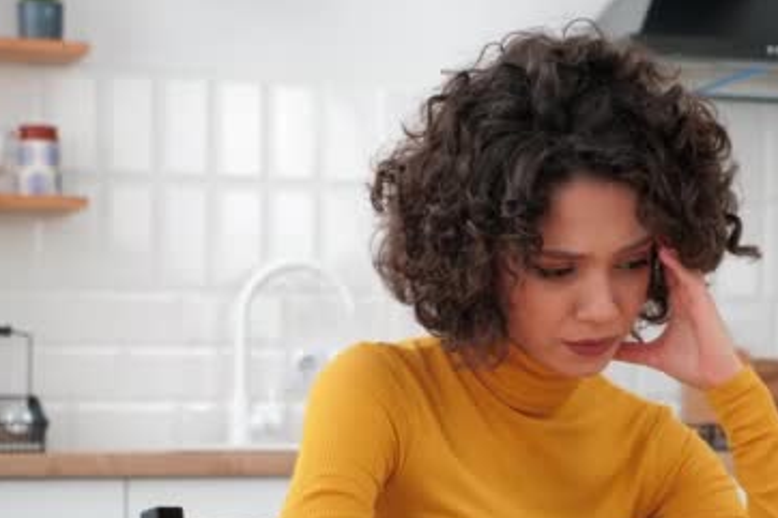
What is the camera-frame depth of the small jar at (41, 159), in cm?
353.5
